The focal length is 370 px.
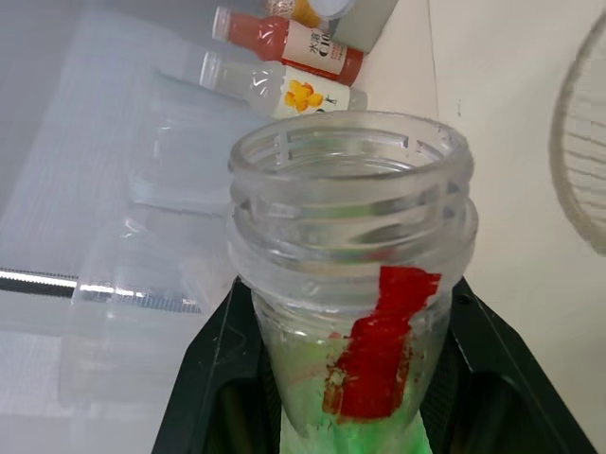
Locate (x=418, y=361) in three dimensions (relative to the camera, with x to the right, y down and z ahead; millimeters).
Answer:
(19, 22, 61)

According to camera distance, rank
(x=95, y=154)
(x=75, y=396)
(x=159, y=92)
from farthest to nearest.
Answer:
(x=95, y=154) > (x=159, y=92) > (x=75, y=396)

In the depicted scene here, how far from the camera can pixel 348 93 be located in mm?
428

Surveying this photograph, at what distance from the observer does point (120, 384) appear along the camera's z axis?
1.085 ft

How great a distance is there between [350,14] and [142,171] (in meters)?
0.29

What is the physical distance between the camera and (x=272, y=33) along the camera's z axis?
1.538 ft

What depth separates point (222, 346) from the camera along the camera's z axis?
0.06 m

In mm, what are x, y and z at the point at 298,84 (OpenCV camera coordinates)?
(-4, -159, 417)

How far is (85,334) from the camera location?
1.053ft

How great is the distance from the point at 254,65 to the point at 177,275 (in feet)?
0.82

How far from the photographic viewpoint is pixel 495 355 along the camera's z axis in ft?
0.20

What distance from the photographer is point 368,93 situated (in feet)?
1.45

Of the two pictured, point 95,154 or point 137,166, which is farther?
point 95,154

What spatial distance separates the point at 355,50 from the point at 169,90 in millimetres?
234

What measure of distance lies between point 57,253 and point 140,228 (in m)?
0.36

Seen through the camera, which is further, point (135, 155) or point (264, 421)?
point (135, 155)

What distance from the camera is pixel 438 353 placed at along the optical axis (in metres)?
0.07

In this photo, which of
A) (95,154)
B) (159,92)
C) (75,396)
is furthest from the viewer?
(95,154)

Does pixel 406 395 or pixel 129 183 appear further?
pixel 129 183

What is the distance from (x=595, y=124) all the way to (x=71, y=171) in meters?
0.78

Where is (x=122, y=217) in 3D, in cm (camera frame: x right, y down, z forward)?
(-19.5, -1.0, 40.3)

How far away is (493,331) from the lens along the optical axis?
0.07m
